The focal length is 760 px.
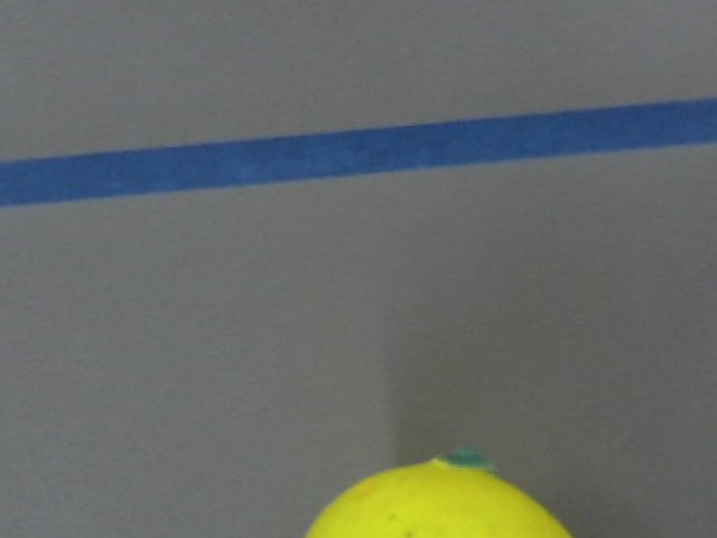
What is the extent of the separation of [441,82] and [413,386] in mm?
69

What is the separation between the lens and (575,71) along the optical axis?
17.0 centimetres

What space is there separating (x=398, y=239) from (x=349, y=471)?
5.4 centimetres

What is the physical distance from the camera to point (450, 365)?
171mm

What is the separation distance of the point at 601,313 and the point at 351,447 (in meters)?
0.07

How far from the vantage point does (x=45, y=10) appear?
0.575 ft

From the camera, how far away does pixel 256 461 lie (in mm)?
173

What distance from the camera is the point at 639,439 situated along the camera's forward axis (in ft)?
0.55

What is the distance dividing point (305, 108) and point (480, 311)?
0.06m

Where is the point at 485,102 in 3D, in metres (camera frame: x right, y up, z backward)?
(0.028, 0.037, -0.171)

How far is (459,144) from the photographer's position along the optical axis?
171mm

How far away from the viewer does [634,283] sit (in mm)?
169

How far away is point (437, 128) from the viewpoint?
171mm

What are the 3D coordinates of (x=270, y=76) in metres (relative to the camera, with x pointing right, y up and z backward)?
(-0.019, 0.043, -0.173)

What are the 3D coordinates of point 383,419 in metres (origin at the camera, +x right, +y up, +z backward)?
(0.006, -0.034, -0.172)

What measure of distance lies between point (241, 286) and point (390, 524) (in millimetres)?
65

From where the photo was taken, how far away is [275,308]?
173 millimetres

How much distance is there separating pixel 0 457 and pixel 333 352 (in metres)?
0.08
